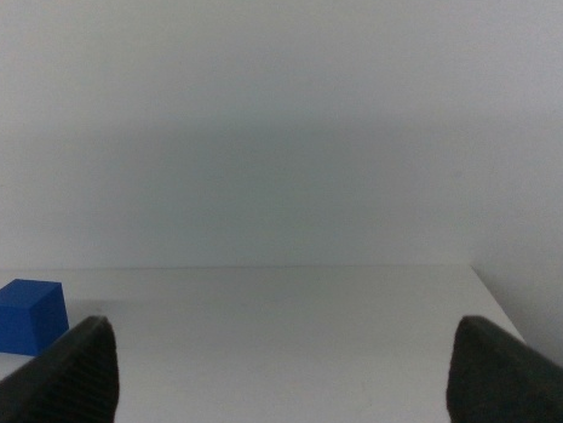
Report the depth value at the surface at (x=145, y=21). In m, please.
0.579m
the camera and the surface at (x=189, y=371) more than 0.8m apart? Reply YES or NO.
NO
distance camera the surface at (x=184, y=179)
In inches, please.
25.0in
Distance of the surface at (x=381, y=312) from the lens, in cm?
56.8cm
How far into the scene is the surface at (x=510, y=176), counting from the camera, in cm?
63.5cm
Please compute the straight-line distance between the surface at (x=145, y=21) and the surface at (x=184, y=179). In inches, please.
7.0in
